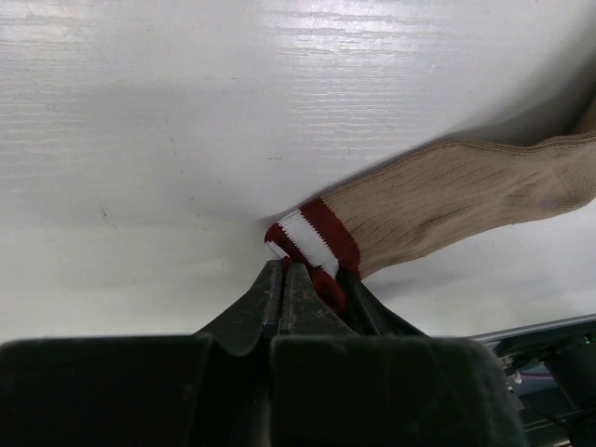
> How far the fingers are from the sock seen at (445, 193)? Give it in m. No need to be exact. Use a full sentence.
From the end effector fingertips to the sock seen at (445, 193) it is 0.07 m.
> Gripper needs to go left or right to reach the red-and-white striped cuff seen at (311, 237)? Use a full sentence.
To grasp the red-and-white striped cuff seen at (311, 237), the jaws have to slide right.
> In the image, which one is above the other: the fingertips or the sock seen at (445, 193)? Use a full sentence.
The sock seen at (445, 193) appears above the fingertips in the image.
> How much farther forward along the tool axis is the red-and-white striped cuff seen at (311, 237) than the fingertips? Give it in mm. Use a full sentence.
Moving straight along its axis, the tool tip reaches the level of the red-and-white striped cuff seen at (311, 237) after 12 mm.
